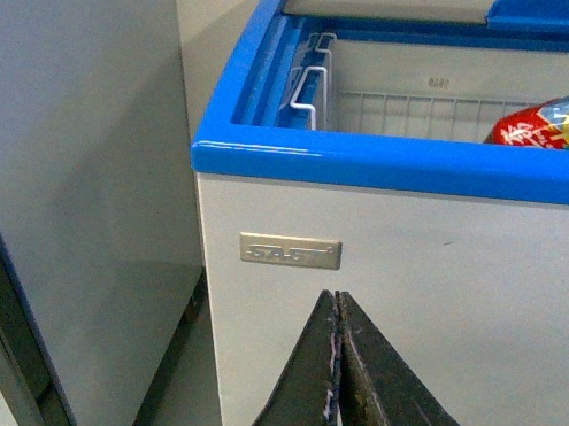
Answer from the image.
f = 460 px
Which is further into the scene, the spot at [79, 335] or the spot at [286, 146]? Answer in a sentence. Of the spot at [79, 335] and the spot at [286, 146], the one farther from the camera is the spot at [79, 335].
Which is further into the scene, the spot at [213, 122] or the spot at [325, 57]? Answer in a sentence. Of the spot at [213, 122] and the spot at [325, 57], the one farther from the camera is the spot at [325, 57].
Which is further into the scene, the spot at [470, 262] or the spot at [15, 363]? Answer in a sentence. Of the spot at [470, 262] and the spot at [15, 363], the one farther from the camera is the spot at [15, 363].
What's the straight distance from the nameplate at [290, 252] over to the spot at [514, 280], in centimeters? Answer in a sentence. distance from the nameplate at [290, 252] to the spot at [514, 280] is roughly 14.9 centimeters
Tell me the distance from the viewpoint to the nameplate at [290, 252]. Answer in centimeters. Answer in a sentence. From the lens, the nameplate at [290, 252] is about 31.1 centimeters away.
Camera distance of the spot at [514, 280], in centimeters? Answer in a sentence. Looking through the camera, the spot at [514, 280] is about 29.8 centimeters away.
